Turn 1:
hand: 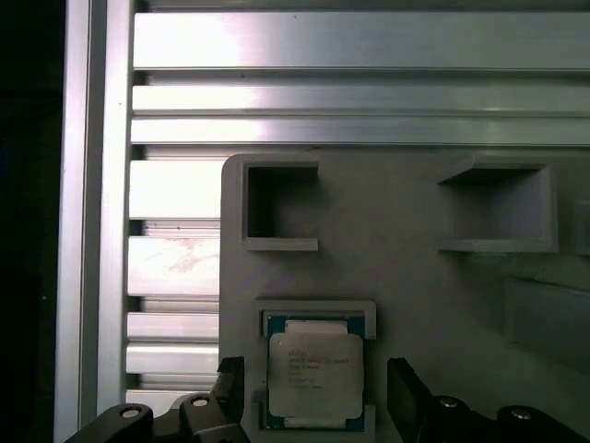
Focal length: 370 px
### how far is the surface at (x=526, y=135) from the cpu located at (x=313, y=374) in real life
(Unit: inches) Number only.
6.4

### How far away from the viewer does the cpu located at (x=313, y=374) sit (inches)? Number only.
6.5

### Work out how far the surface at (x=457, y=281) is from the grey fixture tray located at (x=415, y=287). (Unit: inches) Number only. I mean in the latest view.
0.8

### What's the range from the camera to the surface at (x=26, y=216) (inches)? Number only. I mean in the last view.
41.1

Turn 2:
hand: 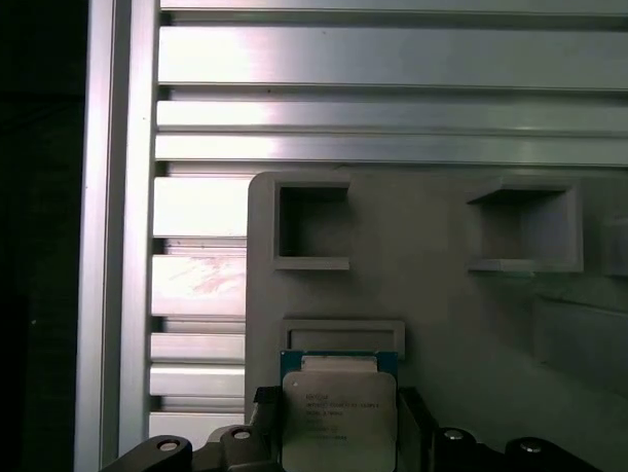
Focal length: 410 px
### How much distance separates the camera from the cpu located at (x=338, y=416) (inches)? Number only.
5.8

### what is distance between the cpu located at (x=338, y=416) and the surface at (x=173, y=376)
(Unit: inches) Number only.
3.9

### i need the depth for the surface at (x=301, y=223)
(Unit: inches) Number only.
7.9

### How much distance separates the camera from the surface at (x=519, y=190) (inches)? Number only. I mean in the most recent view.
6.7

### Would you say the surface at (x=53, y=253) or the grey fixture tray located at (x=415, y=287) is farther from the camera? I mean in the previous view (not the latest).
surface at (x=53, y=253)

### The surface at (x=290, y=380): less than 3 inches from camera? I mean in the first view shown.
No.

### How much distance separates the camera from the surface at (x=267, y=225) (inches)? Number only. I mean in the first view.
7.2

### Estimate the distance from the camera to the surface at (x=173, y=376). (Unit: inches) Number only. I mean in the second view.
8.1

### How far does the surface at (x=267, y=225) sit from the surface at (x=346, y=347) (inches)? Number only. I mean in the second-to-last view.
2.7

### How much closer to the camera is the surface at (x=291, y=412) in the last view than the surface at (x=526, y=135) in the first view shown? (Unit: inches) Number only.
1.6

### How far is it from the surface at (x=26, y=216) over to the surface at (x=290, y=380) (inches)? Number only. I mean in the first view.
46.2

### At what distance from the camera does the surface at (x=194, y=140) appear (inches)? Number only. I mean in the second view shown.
8.3

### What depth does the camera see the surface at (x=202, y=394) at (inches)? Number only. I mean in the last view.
8.1

